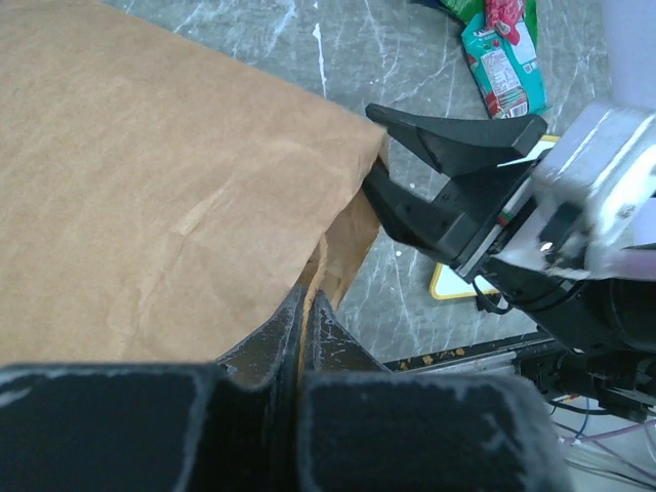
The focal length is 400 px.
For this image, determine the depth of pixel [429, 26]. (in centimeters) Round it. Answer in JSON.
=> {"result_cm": 58}
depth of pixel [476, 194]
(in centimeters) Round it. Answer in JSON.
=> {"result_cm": 22}
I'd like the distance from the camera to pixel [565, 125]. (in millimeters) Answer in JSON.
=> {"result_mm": 680}
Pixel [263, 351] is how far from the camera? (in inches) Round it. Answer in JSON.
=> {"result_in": 3}
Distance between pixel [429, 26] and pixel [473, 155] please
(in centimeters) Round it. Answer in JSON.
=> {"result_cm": 45}
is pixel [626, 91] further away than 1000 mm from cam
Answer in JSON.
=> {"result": false}
